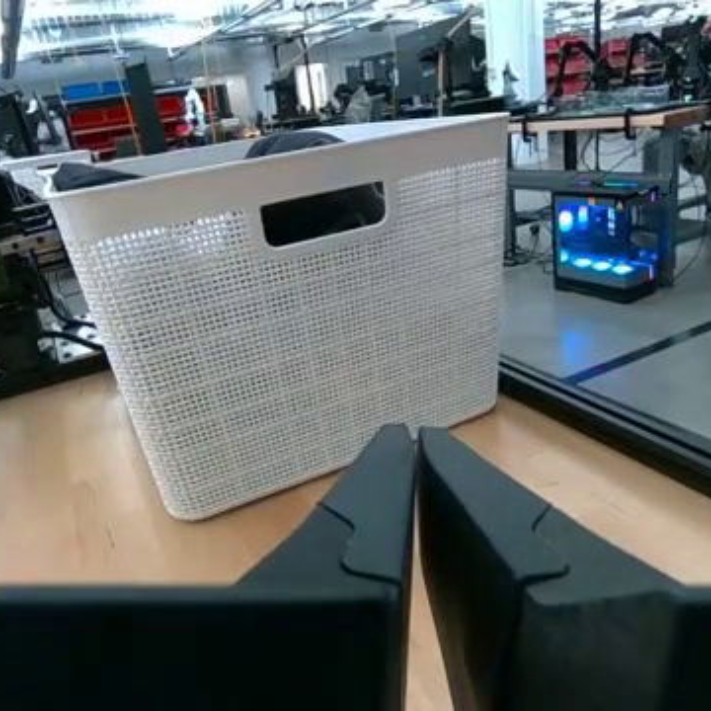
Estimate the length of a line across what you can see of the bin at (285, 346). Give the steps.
True span ≈ 28.3 cm
Edges: (109, 358), (503, 211)
Apparent span = √((503 - 109)² + (358 - 211)²) = 421 px
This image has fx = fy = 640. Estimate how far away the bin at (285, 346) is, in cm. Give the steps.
Depth = focal length × true span / apparent span = 640 × 28.3 / 421 = 43.0 cm
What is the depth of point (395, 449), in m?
0.095
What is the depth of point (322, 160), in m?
0.376
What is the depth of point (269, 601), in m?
0.034
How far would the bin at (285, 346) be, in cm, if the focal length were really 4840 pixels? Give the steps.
Depth = focal length × true span / apparent span = 4840 × 28.3 / 421 = 325.3 cm
